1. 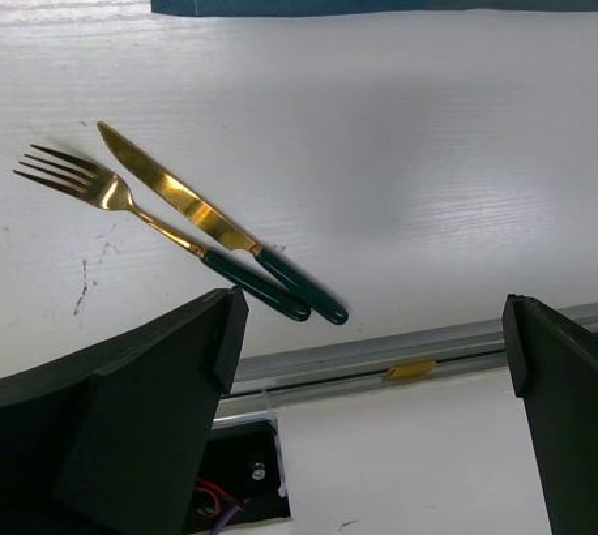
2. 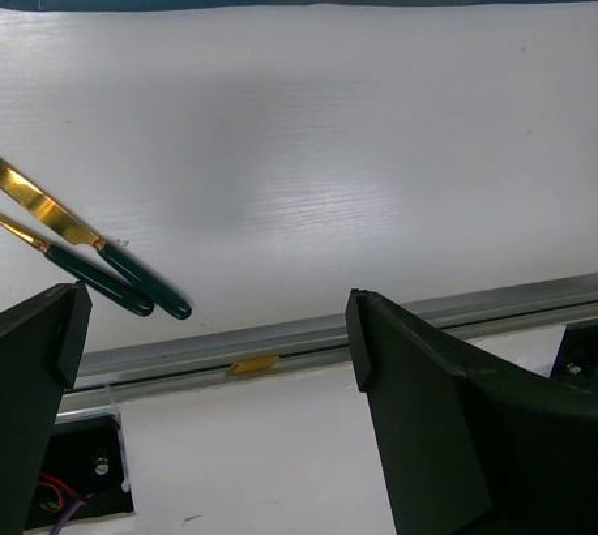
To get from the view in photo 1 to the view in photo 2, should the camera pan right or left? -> right
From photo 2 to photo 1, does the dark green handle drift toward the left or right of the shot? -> right
